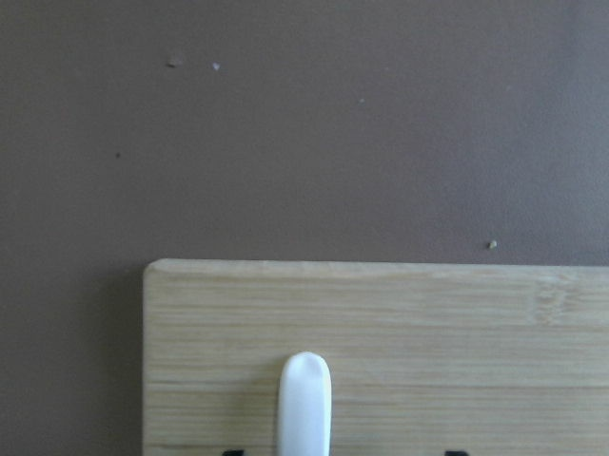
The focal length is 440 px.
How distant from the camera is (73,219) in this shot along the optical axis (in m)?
0.166

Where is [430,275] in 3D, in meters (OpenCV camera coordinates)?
(0.044, 0.017, 0.155)

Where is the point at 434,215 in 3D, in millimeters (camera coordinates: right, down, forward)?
(50, -4, 170)

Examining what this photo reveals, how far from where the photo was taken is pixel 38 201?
0.540 feet

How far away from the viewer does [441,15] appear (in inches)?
6.53

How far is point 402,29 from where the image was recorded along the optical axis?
6.52 inches

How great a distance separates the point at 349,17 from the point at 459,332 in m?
0.122

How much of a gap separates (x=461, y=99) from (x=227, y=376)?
13.4cm

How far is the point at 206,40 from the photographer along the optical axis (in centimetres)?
16.3

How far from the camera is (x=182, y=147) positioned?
0.543 feet

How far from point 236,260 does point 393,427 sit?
0.270 feet

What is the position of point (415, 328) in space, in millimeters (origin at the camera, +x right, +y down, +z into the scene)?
(39, 36, 155)

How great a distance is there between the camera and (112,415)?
0.559ft

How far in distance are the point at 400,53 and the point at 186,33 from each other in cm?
8.0

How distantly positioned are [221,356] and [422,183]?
9.8 centimetres

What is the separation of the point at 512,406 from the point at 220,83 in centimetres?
15.9

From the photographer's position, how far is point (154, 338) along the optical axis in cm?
15.2

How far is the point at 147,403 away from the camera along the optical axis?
0.153m
